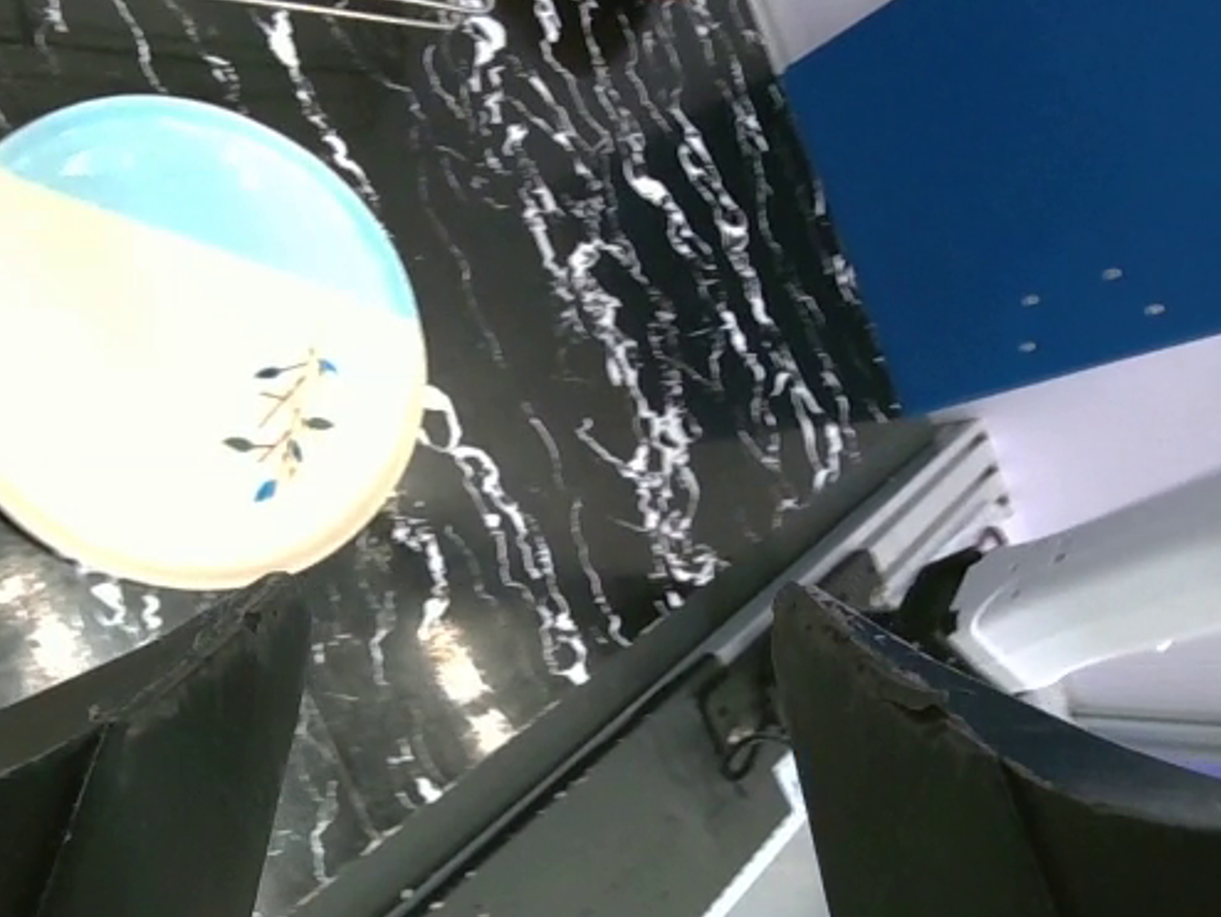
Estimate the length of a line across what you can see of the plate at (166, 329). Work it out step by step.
Real size: about 20.5 cm
Edges: (169, 100), (169, 584)
Apparent size = 584 - 100 = 484 px
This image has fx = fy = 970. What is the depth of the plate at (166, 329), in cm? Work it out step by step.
Distance from the camera = focal length * real size / apparent size = 970 * 20.5 / 484 = 41.1 cm
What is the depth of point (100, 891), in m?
0.080
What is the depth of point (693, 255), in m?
0.621
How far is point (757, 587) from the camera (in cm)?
62.7
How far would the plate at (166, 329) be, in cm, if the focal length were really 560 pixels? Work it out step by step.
Distance from the camera = focal length * real size / apparent size = 560 * 20.5 / 484 = 23.7 cm
